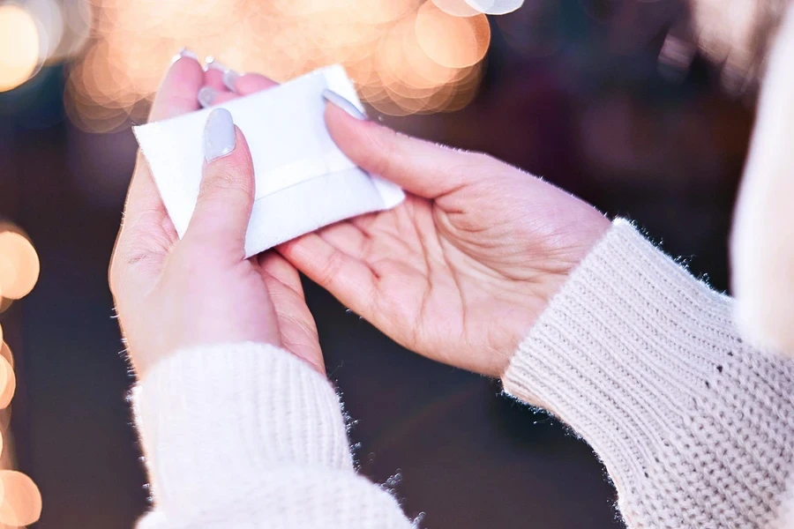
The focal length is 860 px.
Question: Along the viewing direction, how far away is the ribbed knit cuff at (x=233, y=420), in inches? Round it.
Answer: 12 in

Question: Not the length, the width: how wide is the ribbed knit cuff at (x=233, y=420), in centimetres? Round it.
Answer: 7 cm

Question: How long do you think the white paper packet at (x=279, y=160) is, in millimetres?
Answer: 115 mm

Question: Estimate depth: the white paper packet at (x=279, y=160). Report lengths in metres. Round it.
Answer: 0.38 m

